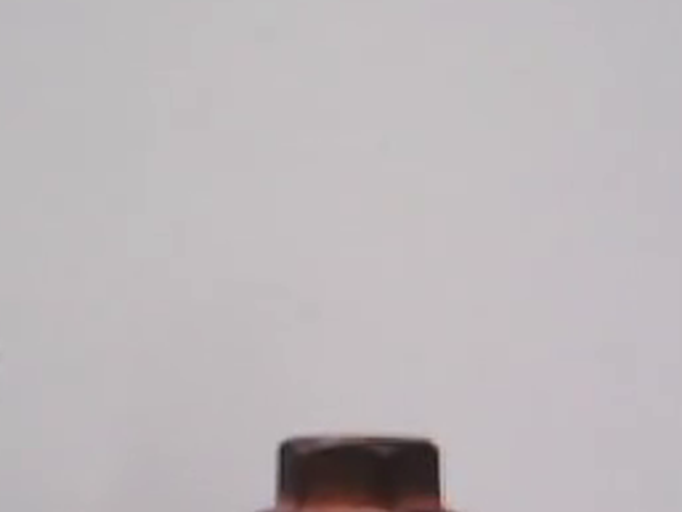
Between the spot at (110, 72) and the spot at (417, 404), the lens is nearest to the spot at (417, 404).
Of the two, the spot at (203, 41) and the spot at (670, 428), the farther is the spot at (203, 41).
The camera depth at the spot at (200, 94) is 1.126 metres.
Between the spot at (417, 404) and the spot at (670, 428), the distance is 0.200 metres.
